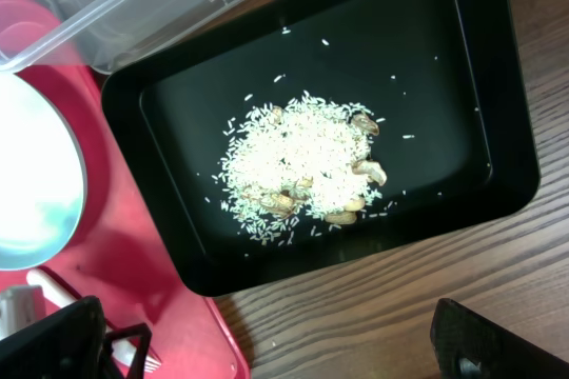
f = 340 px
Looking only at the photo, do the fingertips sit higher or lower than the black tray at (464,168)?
Lower
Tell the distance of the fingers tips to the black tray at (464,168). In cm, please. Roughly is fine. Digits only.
23
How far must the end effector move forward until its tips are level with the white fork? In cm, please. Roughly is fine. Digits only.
18
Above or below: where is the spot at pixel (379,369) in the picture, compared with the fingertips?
Below
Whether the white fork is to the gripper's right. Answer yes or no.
No
